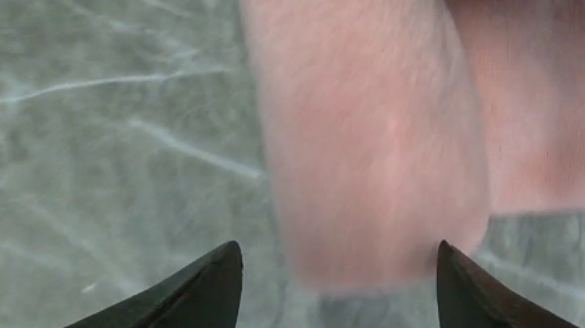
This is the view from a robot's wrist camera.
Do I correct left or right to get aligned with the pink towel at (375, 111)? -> right
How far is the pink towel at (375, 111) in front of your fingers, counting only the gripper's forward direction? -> 3.7 cm
